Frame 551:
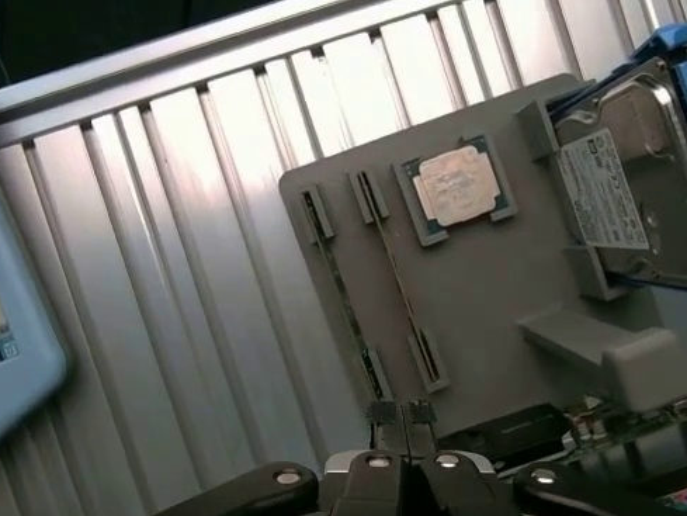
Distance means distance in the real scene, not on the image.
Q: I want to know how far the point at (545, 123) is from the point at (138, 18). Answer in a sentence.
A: The point at (545, 123) and the point at (138, 18) are 107.0 cm apart.
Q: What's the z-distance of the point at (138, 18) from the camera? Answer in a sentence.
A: Measured from the camera, the point at (138, 18) is 114.1 cm away.
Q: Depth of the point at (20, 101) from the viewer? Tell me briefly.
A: The point at (20, 101) sits 36.6 cm from the camera.
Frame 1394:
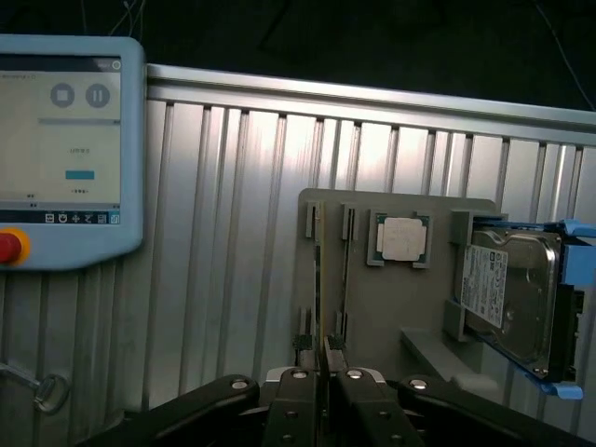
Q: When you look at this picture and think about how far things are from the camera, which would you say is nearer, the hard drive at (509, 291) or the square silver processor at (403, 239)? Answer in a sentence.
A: Of the hard drive at (509, 291) and the square silver processor at (403, 239), nearest the camera position is the hard drive.
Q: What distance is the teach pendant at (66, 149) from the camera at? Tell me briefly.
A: The depth of the teach pendant at (66, 149) is 35.6 cm.
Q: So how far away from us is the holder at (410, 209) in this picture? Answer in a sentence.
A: Looking through the camera, the holder at (410, 209) is about 38.4 cm away.
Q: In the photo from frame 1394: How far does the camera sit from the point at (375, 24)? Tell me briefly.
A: The depth of the point at (375, 24) is 116.6 cm.
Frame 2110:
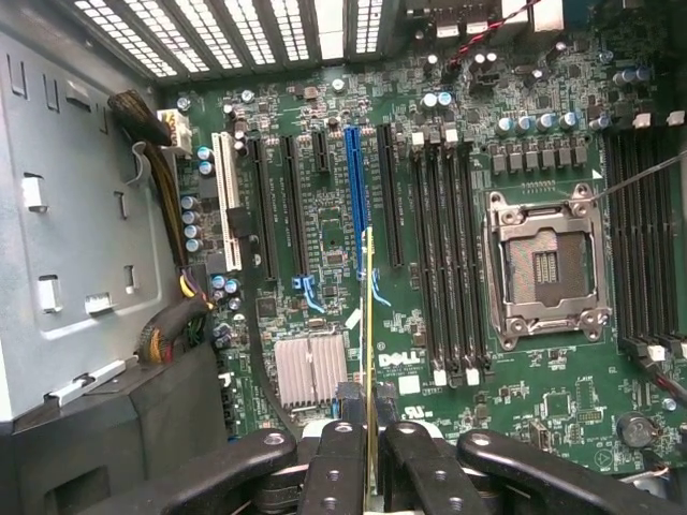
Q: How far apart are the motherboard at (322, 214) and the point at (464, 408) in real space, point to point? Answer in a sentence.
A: distance from the motherboard at (322, 214) to the point at (464, 408) is roughly 15.7 cm
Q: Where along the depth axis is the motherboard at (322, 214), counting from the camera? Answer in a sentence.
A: Seen from the camera, the motherboard at (322, 214) lies at a depth of 27.3 cm.
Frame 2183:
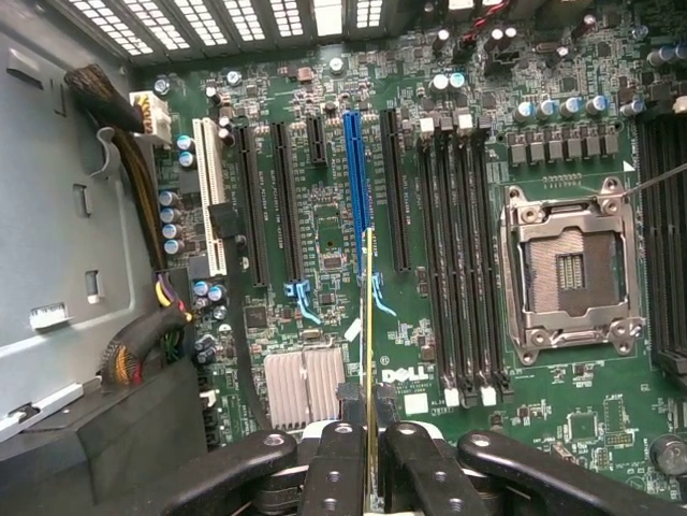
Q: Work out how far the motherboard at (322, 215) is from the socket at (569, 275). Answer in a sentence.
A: In the real scene, the motherboard at (322, 215) and the socket at (569, 275) are separated by 14.5 cm, point to point.
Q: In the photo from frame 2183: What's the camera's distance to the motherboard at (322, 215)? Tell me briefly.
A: The motherboard at (322, 215) sits 24.2 cm from the camera.
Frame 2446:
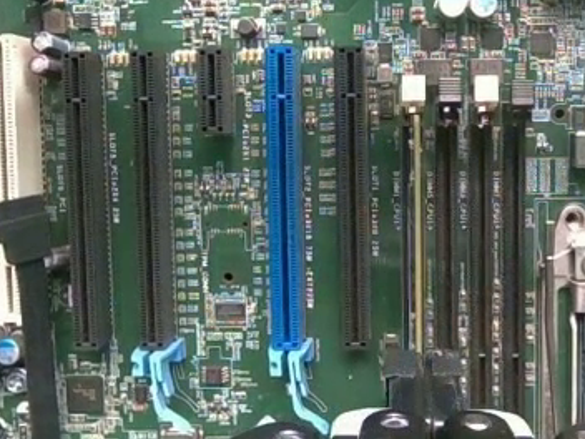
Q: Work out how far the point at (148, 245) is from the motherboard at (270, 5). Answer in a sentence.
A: The estimated distance from the motherboard at (270, 5) to the point at (148, 245) is 8.2 cm.
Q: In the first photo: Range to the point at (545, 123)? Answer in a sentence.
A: The z-distance from the camera to the point at (545, 123) is 31.5 cm.
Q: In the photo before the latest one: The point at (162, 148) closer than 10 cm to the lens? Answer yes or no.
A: No.
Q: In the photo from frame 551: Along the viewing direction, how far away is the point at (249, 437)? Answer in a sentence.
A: The point at (249, 437) appears at a camera distance of 36.9 cm.
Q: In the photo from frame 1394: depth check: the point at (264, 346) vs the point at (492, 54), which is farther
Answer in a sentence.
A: Of the two, the point at (264, 346) and the point at (492, 54), the farther is the point at (492, 54).
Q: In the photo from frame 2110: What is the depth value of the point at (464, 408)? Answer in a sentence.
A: The distance between the lens and the point at (464, 408) is 27.8 cm.
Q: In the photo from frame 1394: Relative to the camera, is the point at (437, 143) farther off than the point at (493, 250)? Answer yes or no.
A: Yes.
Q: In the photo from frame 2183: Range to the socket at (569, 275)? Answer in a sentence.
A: Measured from the camera, the socket at (569, 275) is 24.0 cm away.
